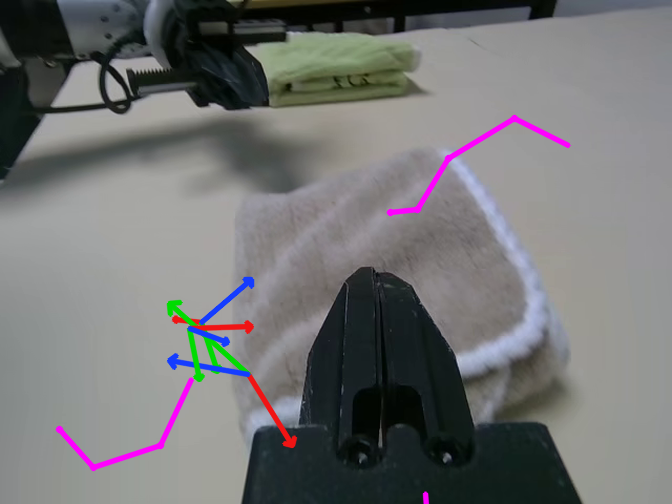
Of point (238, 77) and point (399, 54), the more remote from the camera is point (399, 54).
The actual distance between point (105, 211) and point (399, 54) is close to 34.8 cm.
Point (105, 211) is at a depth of 29.5 cm.
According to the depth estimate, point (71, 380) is 18.9 cm from the camera.
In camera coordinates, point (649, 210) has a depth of 30.8 cm.
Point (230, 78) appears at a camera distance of 29.4 cm.
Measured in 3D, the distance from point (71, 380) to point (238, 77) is 22.0 cm.
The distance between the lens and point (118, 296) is 23.1 cm.
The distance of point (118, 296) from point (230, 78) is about 16.8 cm.
